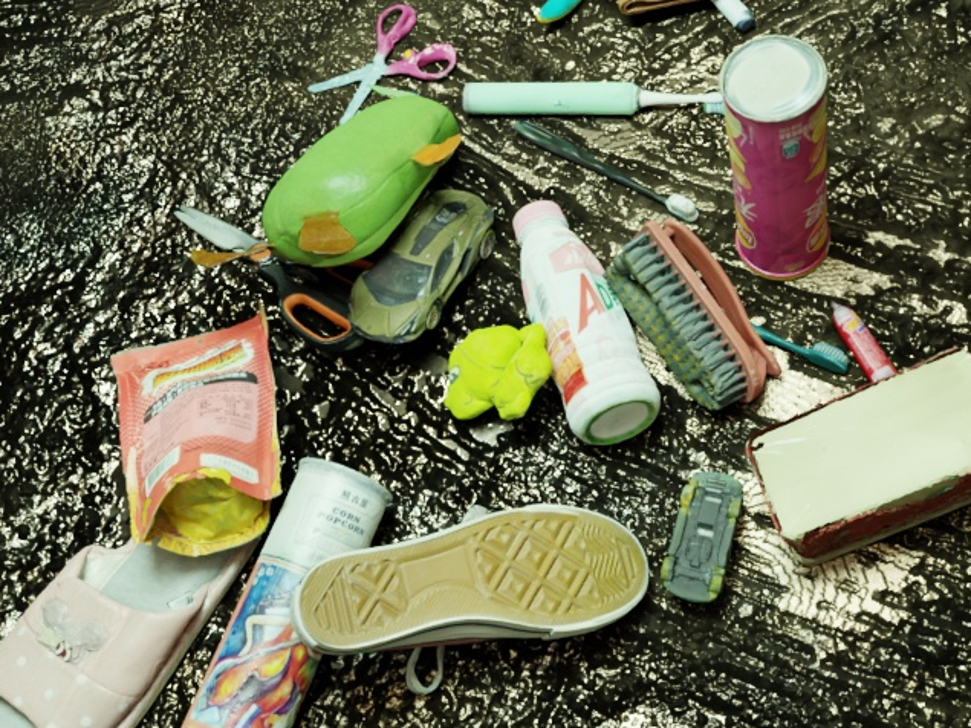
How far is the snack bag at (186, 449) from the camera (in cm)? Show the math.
Edges: (196, 335), (196, 556)
Actual size parallel to the image plane ~ 16.2 cm
Size in pixels = 556 - 335 = 221 px
Focal length ~ 1400 px
Depth = focal length * actual size / size in pixels = 1400 * 16.2 / 221 = 102.6 cm
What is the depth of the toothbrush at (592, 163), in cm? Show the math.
Edges: (510, 122), (699, 217)
Actual size parallel to the image plane ~ 16.9 cm
Size in pixels = sqrt((699 - 510)**2 + (217 - 122)**2) = 212 px
Depth = focal length * actual size / size in pixels = 1400 * 16.9 / 212 = 111.6 cm
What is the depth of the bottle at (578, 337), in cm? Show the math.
Edges: (535, 201), (626, 440)
Actual size parallel to the image plane ~ 19.0 cm
Size in pixels = sqrt((626 - 535)**2 + (440 - 201)**2) = 256 px
Depth = focal length * actual size / size in pixels = 1400 * 19.0 / 256 = 103.9 cm
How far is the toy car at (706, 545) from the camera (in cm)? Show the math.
Edges: (717, 472), (687, 601)
Actual size parallel to the image plane ~ 9.1 cm
Size in pixels = sqrt((717 - 687)**2 + (601 - 472)**2) = 132 px
Depth = focal length * actual size / size in pixels = 1400 * 9.1 / 132 = 96.5 cm
